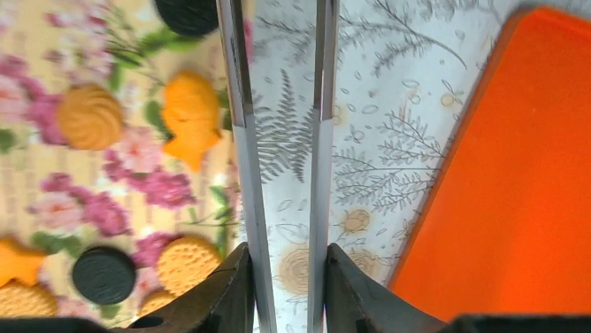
Prompt: Okay, the black cookie @ [104, 273] versus the floral tray @ [16, 42]: which one's closer to the camera?
Response: the floral tray

Prompt: In the real world, how wide is the black cookie @ [104, 273]? In centimeters, please.
Response: 4.4 cm

